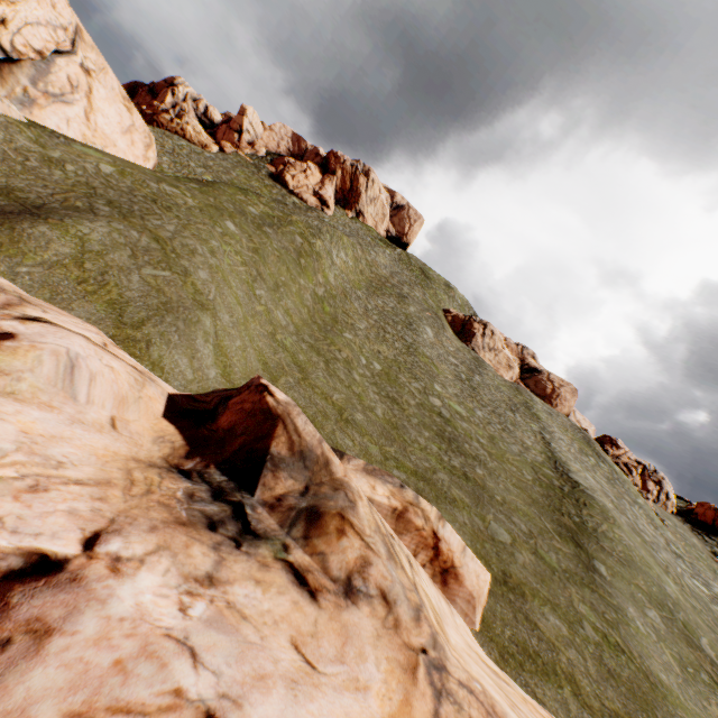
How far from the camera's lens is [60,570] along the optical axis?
442cm

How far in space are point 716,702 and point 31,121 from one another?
135 feet

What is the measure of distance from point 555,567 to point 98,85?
37.5m

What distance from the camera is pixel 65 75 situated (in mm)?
20547

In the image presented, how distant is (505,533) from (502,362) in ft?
140

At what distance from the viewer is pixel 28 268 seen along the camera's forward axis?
1077cm

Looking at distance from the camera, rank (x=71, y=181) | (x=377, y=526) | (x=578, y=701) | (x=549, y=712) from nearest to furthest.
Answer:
1. (x=377, y=526)
2. (x=549, y=712)
3. (x=578, y=701)
4. (x=71, y=181)

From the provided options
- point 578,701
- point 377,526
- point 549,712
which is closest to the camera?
point 377,526

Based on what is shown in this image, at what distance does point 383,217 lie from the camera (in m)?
76.9

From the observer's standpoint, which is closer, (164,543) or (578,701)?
(164,543)

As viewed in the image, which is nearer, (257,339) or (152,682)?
(152,682)

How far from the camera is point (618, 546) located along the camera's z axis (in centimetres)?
2169

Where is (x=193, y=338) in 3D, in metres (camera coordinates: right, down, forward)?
(-6.25, -0.78, 13.56)

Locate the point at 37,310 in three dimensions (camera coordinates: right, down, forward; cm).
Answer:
(-785, -119, 877)

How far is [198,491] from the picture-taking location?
7488 mm

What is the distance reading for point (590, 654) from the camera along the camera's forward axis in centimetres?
1276

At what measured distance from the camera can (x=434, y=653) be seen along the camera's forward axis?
6348mm

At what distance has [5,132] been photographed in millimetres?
16109

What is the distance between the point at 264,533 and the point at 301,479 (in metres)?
2.07

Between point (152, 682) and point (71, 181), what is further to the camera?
point (71, 181)

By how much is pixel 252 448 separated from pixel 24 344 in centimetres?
517

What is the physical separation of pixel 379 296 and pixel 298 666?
4242 cm

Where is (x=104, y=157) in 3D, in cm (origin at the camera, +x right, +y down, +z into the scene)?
(-1445, -1146, 2042)
